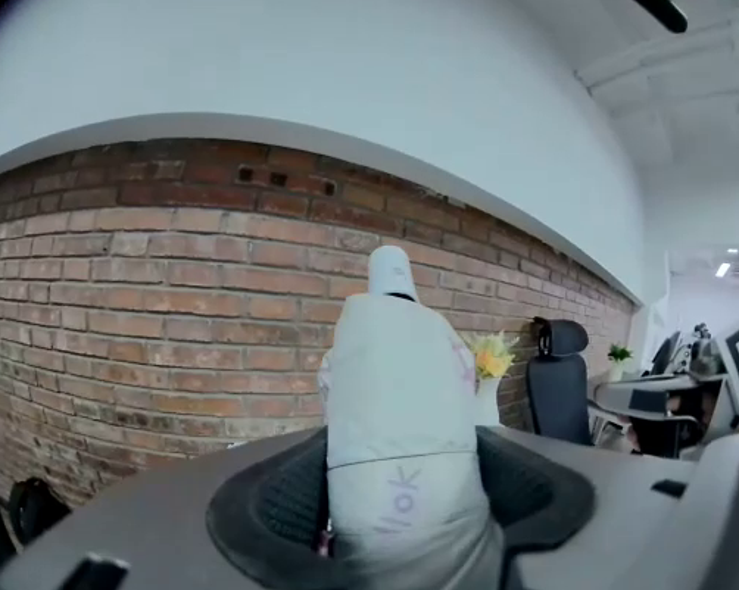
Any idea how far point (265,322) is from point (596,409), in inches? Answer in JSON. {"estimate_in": 56.3}
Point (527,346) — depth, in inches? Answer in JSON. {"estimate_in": 30.1}
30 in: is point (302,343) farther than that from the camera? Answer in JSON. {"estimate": false}
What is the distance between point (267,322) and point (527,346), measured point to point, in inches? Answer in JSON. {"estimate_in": 36.9}
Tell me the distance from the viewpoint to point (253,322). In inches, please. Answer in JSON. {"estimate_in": 19.0}
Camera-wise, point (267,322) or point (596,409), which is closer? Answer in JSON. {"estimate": "point (267,322)"}
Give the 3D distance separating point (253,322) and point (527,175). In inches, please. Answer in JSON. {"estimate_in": 34.0}
